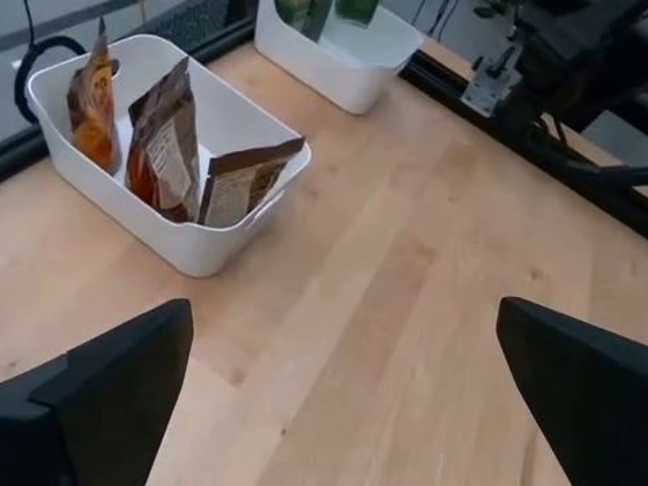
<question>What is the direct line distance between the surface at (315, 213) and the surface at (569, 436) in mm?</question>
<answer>Approx. 376 mm.</answer>
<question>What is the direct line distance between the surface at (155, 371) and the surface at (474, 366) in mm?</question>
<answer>Approx. 382 mm.</answer>
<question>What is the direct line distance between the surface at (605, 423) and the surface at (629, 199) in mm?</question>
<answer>Approx. 747 mm.</answer>
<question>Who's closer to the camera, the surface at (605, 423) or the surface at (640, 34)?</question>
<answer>The surface at (605, 423).</answer>
